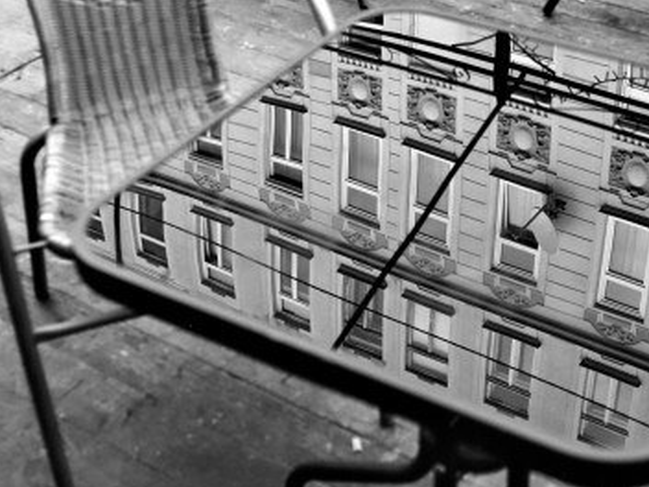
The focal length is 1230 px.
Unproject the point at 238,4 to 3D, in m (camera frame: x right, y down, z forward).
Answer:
(-0.23, -0.66, 3.41)

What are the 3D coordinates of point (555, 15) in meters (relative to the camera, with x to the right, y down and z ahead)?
(0.63, -0.62, 3.32)

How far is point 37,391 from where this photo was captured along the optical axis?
187cm

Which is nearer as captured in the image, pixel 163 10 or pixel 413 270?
pixel 413 270

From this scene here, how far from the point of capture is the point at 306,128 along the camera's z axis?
1993mm

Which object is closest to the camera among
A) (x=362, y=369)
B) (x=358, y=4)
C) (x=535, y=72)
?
(x=362, y=369)

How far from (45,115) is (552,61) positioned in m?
1.39

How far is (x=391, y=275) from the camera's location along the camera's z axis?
5.74 feet

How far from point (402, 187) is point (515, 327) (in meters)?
0.35

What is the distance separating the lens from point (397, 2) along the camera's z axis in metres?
3.42

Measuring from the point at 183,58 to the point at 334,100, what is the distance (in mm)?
310

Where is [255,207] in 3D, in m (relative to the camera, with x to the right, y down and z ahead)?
(-0.10, -0.05, 1.85)

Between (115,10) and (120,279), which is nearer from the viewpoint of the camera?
(120,279)

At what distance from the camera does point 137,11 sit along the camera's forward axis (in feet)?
6.94

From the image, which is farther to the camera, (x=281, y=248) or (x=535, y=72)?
(x=535, y=72)

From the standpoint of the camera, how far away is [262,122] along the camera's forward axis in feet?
6.45

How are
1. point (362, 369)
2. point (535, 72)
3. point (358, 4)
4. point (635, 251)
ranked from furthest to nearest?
point (358, 4), point (535, 72), point (635, 251), point (362, 369)

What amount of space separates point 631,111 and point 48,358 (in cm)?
113

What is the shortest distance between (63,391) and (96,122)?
48 centimetres

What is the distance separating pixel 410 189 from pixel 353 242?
0.53 feet

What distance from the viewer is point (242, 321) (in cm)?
140

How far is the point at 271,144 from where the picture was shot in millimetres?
1950

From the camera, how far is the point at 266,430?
2.11 metres
